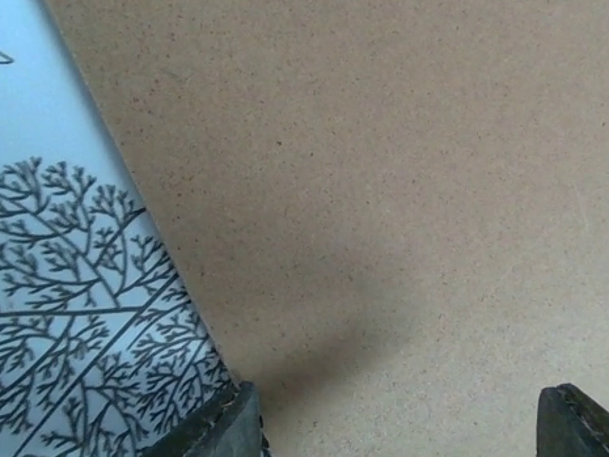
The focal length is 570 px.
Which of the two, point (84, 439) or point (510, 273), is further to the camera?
point (510, 273)

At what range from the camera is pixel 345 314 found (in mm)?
112

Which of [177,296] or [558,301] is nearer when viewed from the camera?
[177,296]

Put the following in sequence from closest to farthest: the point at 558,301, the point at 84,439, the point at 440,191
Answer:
the point at 84,439 → the point at 440,191 → the point at 558,301

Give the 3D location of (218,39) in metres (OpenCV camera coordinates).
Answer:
(-0.015, -0.033, 0.101)

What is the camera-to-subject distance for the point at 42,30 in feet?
0.284

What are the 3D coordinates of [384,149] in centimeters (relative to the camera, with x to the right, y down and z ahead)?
(1.7, -1.6, 11.7)

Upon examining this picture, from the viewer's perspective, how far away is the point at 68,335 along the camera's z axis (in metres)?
0.087

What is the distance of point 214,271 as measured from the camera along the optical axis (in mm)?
99

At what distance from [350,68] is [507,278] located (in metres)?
0.064

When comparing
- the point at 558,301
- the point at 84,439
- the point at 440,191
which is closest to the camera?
the point at 84,439

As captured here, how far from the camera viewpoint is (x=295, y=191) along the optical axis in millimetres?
107

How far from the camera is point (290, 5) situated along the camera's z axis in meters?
0.108

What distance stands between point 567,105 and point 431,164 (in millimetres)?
51

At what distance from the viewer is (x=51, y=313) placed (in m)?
0.086

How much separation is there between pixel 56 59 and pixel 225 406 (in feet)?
0.185

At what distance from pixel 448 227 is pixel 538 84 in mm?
48

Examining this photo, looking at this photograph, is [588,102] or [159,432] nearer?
[159,432]

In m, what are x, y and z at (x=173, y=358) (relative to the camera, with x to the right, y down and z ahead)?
(-0.021, 0.021, 0.095)

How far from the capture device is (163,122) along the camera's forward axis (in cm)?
9.5

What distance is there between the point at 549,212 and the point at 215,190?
9.0cm

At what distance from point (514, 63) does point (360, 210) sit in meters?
0.059

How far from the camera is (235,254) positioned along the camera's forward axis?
10.1cm
